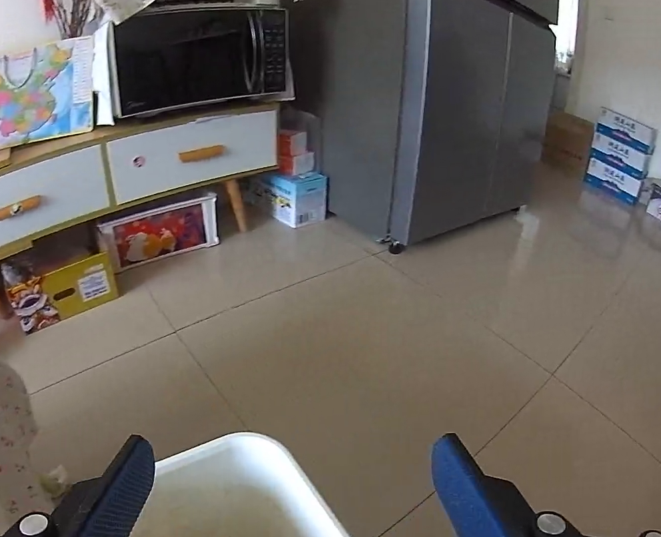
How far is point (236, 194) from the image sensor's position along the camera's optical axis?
46.45 inches

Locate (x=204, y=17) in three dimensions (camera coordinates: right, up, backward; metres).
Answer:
(-0.276, 0.613, -0.817)

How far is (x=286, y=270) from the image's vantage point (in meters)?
1.082

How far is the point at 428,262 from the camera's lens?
1.169 m

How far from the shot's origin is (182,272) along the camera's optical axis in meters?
1.059

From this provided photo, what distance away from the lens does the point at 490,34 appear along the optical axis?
99.7 cm

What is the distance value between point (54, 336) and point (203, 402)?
0.446 metres

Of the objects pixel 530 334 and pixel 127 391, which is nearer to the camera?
pixel 127 391

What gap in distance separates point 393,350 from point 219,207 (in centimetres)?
71.6

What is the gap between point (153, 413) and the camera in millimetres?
652

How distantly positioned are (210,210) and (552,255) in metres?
1.138

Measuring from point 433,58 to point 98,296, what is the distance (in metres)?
1.010

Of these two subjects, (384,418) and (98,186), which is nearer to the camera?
(384,418)

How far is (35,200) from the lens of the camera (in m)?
0.772

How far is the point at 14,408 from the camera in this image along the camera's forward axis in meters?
0.421

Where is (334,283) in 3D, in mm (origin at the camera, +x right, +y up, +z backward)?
(9, -38, -1044)

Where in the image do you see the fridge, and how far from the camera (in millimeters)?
(462, 66), 978 millimeters

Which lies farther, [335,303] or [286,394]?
[335,303]
